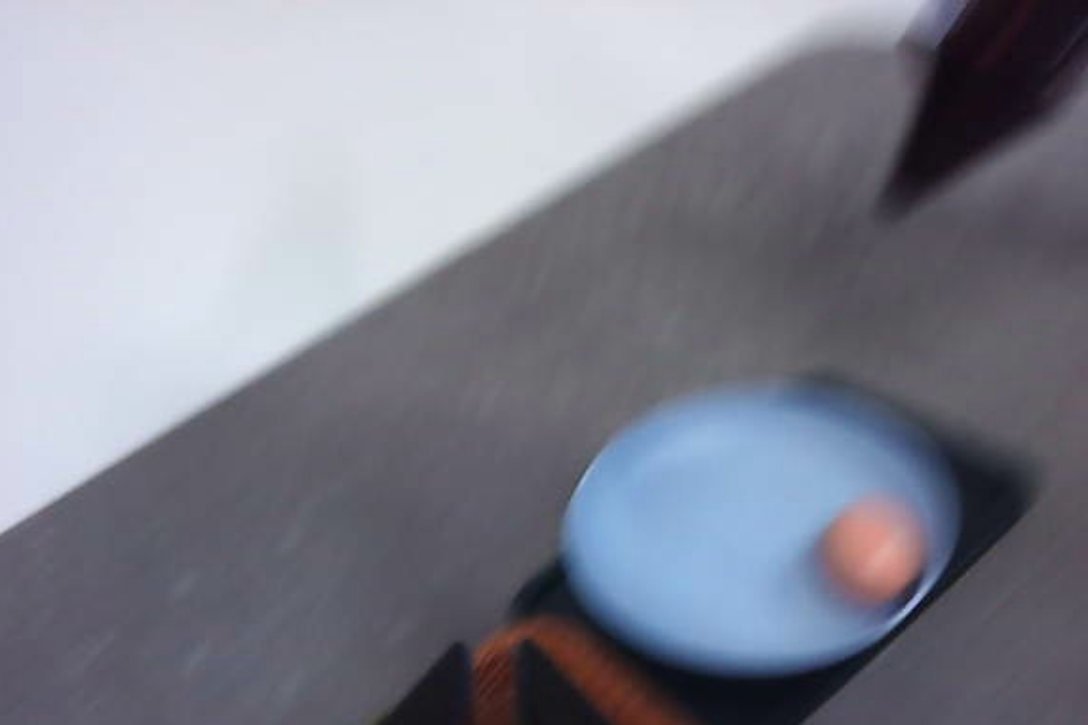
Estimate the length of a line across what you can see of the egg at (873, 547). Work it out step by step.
Physical size ~ 5.1 cm
Endpoints: (840, 514), (911, 585)
Size in the image = sqrt((911 - 840)**2 + (585 - 514)**2) = 100 px
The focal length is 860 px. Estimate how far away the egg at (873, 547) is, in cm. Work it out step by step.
Depth = focal length * physical size / size in the image = 860 * 5.1 / 100 = 43.9 cm
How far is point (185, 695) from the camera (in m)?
0.546
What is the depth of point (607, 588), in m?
0.489
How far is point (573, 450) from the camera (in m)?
0.607
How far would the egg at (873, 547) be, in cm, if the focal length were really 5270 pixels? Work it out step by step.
Depth = focal length * physical size / size in the image = 5270 * 5.1 / 100 = 268.8 cm
